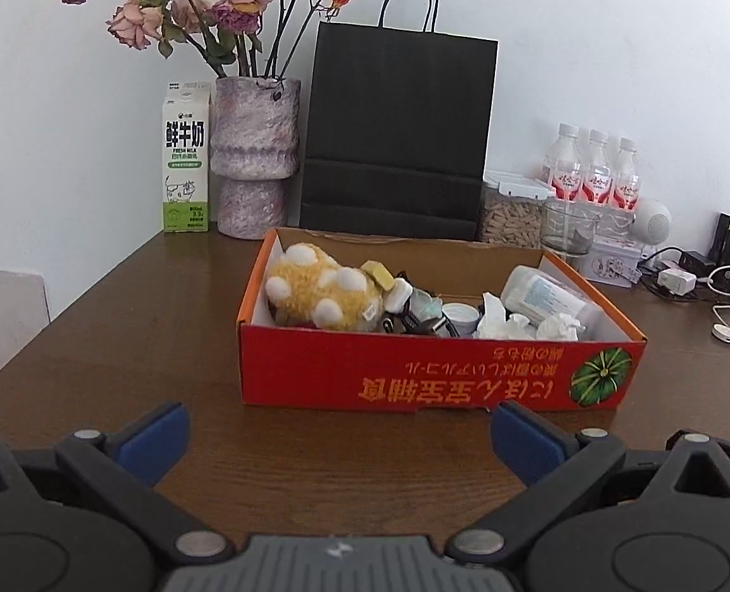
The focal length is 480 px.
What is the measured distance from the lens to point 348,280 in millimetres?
352

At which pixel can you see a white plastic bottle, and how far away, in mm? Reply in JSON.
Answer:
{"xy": [541, 294], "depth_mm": 396}

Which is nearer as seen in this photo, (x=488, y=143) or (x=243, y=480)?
(x=243, y=480)

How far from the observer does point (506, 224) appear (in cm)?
67.3

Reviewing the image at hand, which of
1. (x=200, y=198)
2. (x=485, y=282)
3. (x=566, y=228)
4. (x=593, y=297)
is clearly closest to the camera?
(x=593, y=297)

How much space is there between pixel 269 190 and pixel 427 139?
23.9 centimetres

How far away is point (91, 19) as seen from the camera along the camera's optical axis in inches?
24.91

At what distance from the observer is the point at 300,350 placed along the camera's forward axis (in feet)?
1.046

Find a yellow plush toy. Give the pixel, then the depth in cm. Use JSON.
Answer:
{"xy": [318, 288], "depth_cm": 36.1}

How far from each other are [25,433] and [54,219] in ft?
2.232

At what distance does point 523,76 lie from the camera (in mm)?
681

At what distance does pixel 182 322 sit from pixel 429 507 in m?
0.302

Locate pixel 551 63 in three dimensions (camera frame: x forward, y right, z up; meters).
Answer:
(0.669, 0.311, 0.379)

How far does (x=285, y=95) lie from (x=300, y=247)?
0.340m

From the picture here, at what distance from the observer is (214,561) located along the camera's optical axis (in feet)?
0.177

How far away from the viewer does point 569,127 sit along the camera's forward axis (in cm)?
67.4

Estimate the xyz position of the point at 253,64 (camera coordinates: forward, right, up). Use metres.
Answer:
(0.574, -0.147, 0.313)

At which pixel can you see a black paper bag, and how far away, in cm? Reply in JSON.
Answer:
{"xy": [397, 136], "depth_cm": 62.7}

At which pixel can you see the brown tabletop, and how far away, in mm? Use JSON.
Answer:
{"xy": [104, 370], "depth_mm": 354}

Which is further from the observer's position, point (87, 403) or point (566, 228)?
point (566, 228)

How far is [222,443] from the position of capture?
0.991 ft
